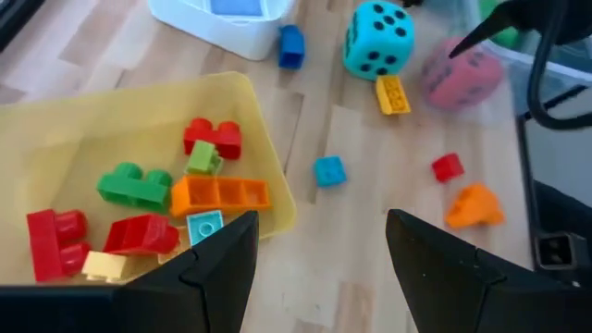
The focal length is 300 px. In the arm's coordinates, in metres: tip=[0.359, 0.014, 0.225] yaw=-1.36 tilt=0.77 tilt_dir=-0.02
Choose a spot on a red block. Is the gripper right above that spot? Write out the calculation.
Red block: pixel (56, 229)
Where the gripper would land: (259, 270)
Error right in the picture ≈ -0.192 m
Error up in the picture ≈ 0.029 m
Picture right, in the arm's axes = (cos(yaw), sin(yaw)) = (cos(-1.36), sin(-1.36)) = (0.209, -0.978)
Picture up, in the arm's axes = (-sin(yaw), cos(yaw)) = (0.978, 0.209)
Move = error right × picture right + error up × picture up = -0.192 × (0.209, -0.978) + 0.029 × (0.978, 0.209) = (-0.012, 0.194) m
Goal = tip + move = (0.359, 0.014) + (-0.012, 0.194) = (0.347, 0.208) m
Length of the move = √((-0.012)² + 0.194²) = 0.194 m
Lined up (within 0.02 m)? 0.194 ≥ 0.02, so no
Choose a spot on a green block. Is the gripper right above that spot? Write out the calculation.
Green block: pixel (122, 188)
Where the gripper would land: (259, 270)
Error right in the picture ≈ -0.143 m
Error up in the picture ≈ 0.072 m
Picture right, in the arm's axes = (cos(yaw), sin(yaw)) = (cos(-1.36), sin(-1.36)) = (0.209, -0.978)
Picture up, in the arm's axes = (-sin(yaw), cos(yaw)) = (0.978, 0.209)
Move = error right × picture right + error up × picture up = -0.143 × (0.209, -0.978) + 0.072 × (0.978, 0.209) = (0.041, 0.155) m
Goal = tip + move = (0.359, 0.014) + (0.041, 0.155) = (0.400, 0.169) m
Length of the move = √(0.041² + 0.155²) = 0.160 m
Lined up (within 0.02 m)? 0.160 ≥ 0.02, so no
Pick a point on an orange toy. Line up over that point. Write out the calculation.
Orange toy: pixel (475, 207)
Where the gripper would land: (259, 270)
Error right in the picture ≈ 0.274 m
Error up in the picture ≈ 0.079 m
Picture right, in the arm's axes = (cos(yaw), sin(yaw)) = (cos(-1.36), sin(-1.36)) = (0.209, -0.978)
Picture up, in the arm's axes = (-sin(yaw), cos(yaw)) = (0.978, 0.209)
Move = error right × picture right + error up × picture up = 0.274 × (0.209, -0.978) + 0.079 × (0.978, 0.209) = (0.135, -0.251) m
Goal = tip + move = (0.359, 0.014) + (0.135, -0.251) = (0.494, -0.237) m
Length of the move = √(0.135² + (-0.251)²) = 0.285 m
Lined up before moving (within 0.02 m)? 0.285 ≥ 0.02, so no
